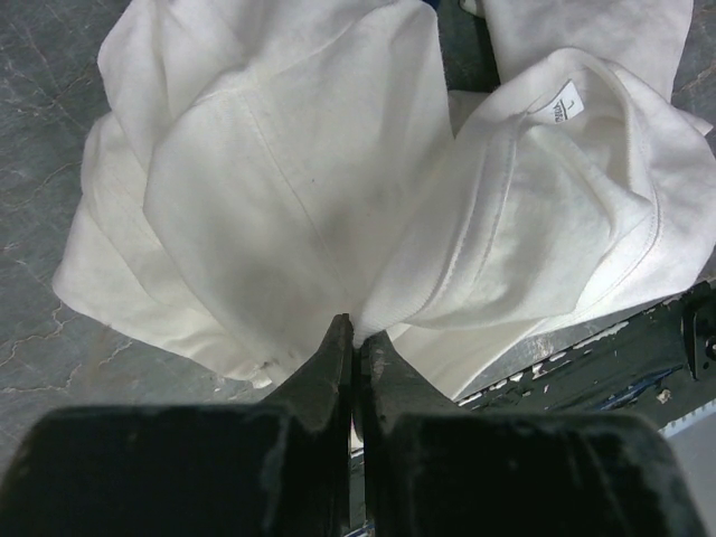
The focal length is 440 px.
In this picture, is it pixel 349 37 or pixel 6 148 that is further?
pixel 6 148

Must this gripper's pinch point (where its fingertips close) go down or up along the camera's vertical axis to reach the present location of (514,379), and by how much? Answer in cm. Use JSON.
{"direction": "down", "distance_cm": 5.8}

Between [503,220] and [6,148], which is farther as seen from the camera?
[6,148]

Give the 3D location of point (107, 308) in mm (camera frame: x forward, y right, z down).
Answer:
(187, -111, 17)

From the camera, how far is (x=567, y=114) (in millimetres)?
189

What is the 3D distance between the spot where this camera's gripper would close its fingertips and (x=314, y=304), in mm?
22

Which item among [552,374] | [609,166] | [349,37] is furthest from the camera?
[552,374]

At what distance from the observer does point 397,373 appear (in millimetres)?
94

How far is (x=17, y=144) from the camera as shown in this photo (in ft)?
0.603

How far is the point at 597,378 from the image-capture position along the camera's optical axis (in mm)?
322

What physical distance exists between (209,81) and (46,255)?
0.125 m

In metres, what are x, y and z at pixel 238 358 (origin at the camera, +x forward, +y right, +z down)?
(0.213, -0.062, 0.044)

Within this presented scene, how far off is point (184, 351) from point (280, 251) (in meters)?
0.082

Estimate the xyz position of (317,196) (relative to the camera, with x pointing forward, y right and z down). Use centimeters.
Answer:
(15.7, -1.7, -2.6)

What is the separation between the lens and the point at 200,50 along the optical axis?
0.140 m

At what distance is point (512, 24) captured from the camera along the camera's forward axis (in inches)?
8.11

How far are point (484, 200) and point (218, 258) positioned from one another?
0.093 m

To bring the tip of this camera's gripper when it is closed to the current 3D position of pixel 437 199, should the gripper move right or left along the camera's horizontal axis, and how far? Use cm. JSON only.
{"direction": "right", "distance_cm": 2.5}

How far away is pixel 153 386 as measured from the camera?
0.227 metres

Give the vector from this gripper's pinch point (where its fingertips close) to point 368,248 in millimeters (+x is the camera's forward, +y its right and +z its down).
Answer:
(15, 4, -26)

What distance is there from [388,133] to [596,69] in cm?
10.2

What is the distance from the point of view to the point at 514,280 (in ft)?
0.406

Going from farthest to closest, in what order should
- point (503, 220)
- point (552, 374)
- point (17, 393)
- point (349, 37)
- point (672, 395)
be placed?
1. point (672, 395)
2. point (552, 374)
3. point (17, 393)
4. point (349, 37)
5. point (503, 220)

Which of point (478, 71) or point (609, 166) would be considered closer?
point (609, 166)

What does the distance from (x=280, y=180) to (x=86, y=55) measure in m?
0.111

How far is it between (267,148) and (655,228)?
0.499ft

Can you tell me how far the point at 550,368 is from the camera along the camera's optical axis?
0.306 m
